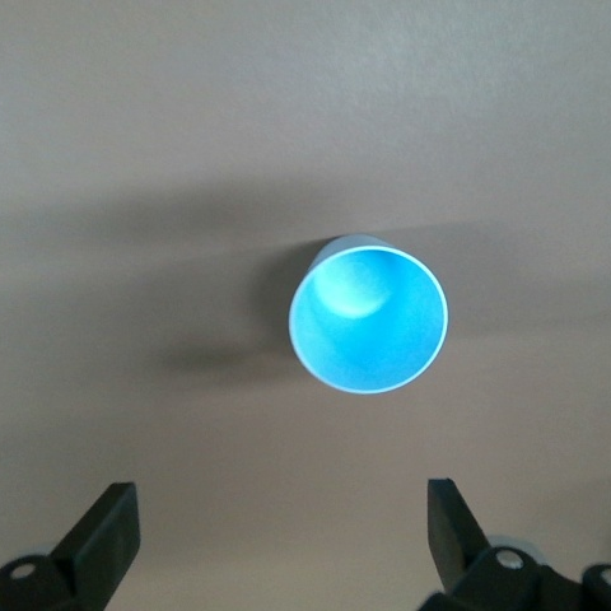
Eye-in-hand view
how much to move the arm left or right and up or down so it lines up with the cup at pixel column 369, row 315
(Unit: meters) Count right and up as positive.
(+0.045, +0.037)
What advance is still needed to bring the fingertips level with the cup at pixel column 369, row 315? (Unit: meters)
0.154
